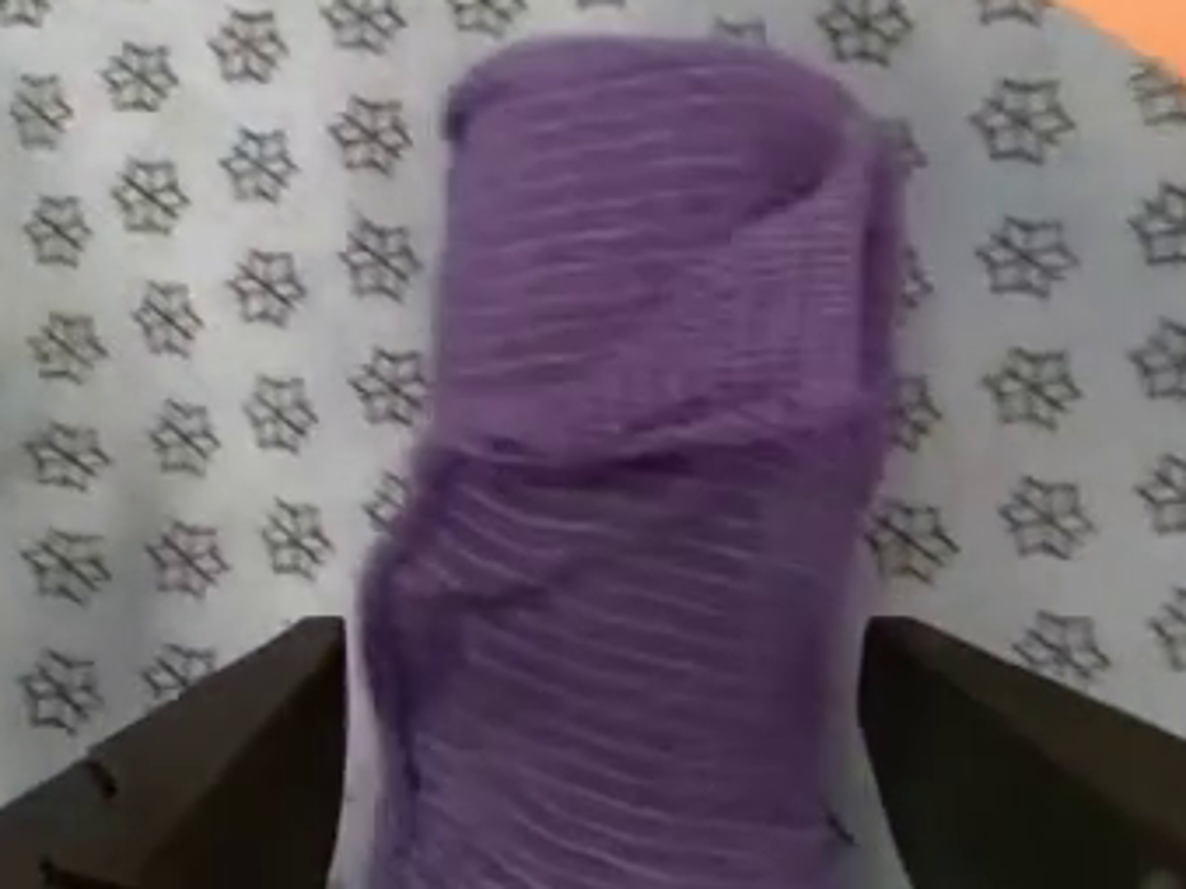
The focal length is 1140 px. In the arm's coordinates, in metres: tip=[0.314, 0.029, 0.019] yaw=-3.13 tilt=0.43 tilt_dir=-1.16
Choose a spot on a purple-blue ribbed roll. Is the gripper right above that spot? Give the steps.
Purple-blue ribbed roll: at (631, 533)
Going straight down, the gripper lands at: (602, 662)
Error right in the image ~ 0.002 m
Error up in the image ~ 0.012 m
Image right, in the arm's axes = (cos(yaw), sin(yaw)) = (cos(-3.13), sin(-3.13)) = (-1.000, -0.012)
Image up, in the arm's axes = (-sin(yaw), cos(yaw)) = (0.012, -1.000)
Move = error right * image right + error up * image up = 0.002 * (-1.000, -0.012) + 0.012 * (0.012, -1.000) = (-0.002, -0.012) m
Goal = tip + move = (0.314, 0.029) + (-0.002, -0.012) = (0.312, 0.017) m
Length of the move = sqrt((-0.002)**2 + (-0.012)**2) = 0.012 m
Lined up (within 0.02 m)? 0.012 < 0.02, so yes
